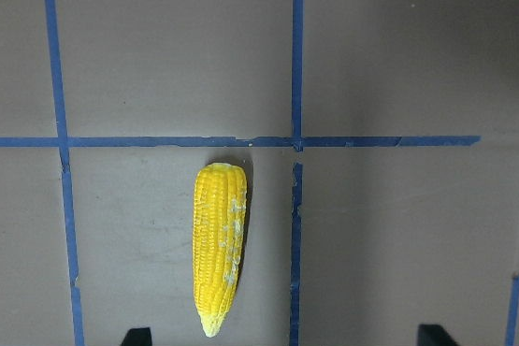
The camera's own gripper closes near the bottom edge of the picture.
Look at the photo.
Distance from the end of the fingers to the corn near x=221, y=183, please. -> That's about 254 mm.
